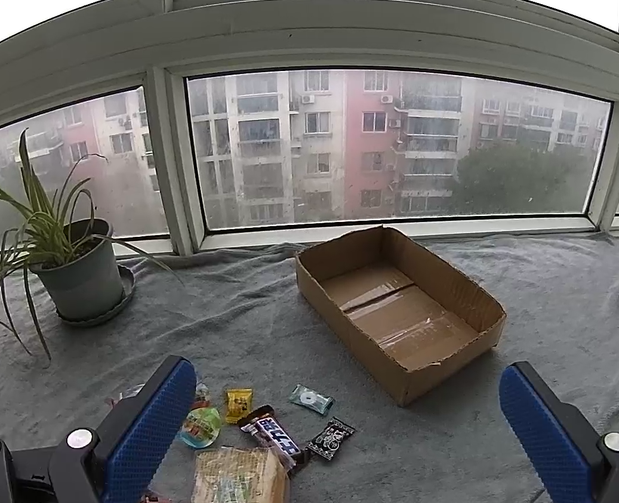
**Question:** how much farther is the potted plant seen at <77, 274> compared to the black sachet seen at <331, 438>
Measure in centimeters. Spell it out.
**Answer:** eleven centimetres

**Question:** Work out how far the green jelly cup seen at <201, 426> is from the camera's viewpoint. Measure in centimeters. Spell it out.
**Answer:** thirty-three centimetres

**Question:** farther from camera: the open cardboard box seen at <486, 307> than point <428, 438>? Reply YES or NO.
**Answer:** YES

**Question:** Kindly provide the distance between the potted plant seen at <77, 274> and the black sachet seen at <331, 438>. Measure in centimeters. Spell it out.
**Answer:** thirty-nine centimetres

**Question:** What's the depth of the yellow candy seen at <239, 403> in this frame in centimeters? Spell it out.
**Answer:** thirty-seven centimetres

